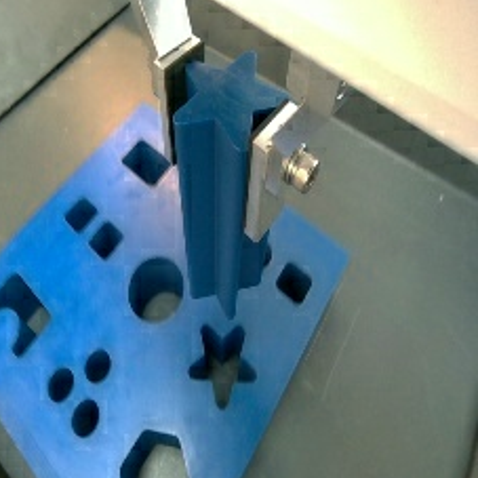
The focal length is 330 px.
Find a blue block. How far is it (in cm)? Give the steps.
Position in the image: (51, 333)
Opposite edges: (11, 242), (266, 426)
Size in the image = sqrt((266 - 11)^2 + (426 - 242)^2) = 314 px
Physical size ≈ 23.0 cm
Distance from the camera = focal length * physical size / size in the image = 330 * 23.0 / 314 = 24.2 cm
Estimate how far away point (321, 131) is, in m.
0.381
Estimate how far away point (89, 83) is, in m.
0.434
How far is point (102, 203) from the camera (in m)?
0.289
